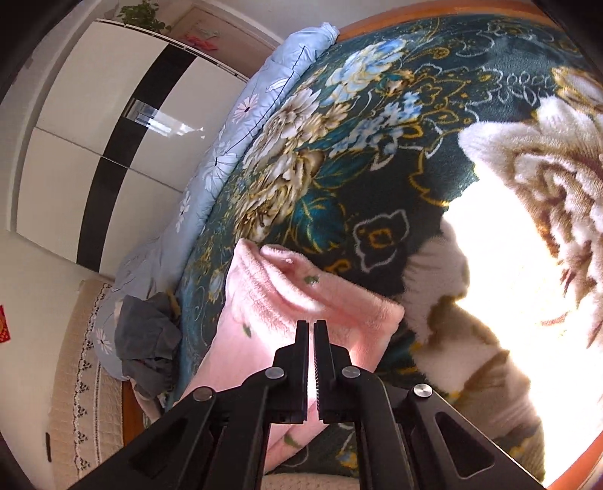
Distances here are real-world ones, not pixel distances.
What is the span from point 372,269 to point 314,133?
0.872 feet

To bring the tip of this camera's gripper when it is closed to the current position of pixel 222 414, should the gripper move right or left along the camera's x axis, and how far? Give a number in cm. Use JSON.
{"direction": "left", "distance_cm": 3.0}

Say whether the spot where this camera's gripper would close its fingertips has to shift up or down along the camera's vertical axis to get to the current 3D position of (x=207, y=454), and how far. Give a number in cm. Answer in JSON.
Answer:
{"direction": "down", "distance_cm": 2.2}

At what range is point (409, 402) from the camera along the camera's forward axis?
64 mm

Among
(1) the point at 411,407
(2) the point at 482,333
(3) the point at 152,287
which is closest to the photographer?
(1) the point at 411,407

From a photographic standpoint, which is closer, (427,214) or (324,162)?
(427,214)

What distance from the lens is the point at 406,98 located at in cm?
19.1

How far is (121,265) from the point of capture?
127.3 cm

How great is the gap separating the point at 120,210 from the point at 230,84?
1.345 metres

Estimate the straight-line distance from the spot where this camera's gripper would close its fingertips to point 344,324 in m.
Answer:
0.029

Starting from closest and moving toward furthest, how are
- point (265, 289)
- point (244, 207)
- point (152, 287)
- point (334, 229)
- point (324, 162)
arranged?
point (265, 289)
point (334, 229)
point (324, 162)
point (244, 207)
point (152, 287)

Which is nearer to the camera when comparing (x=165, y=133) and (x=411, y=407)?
(x=411, y=407)

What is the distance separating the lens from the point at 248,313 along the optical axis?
0.197 metres

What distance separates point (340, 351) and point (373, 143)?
211mm

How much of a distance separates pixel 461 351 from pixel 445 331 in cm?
1.6

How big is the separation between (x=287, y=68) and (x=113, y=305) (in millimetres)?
1314

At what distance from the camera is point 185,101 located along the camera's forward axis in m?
1.233

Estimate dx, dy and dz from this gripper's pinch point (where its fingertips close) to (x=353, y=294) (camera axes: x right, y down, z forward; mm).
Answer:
(31, -17, 24)

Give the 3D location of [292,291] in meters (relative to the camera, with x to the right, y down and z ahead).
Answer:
(-0.010, 0.020, 0.177)

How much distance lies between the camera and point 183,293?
24.62 inches

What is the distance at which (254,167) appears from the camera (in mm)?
484

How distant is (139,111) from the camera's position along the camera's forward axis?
253.6cm

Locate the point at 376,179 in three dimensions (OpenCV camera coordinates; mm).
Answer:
(65, -79, 195)

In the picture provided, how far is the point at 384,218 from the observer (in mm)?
176

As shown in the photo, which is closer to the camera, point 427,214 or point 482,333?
point 482,333

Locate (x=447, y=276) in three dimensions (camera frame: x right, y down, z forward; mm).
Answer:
(89, 6, 125)

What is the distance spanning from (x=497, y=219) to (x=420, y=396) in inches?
4.62
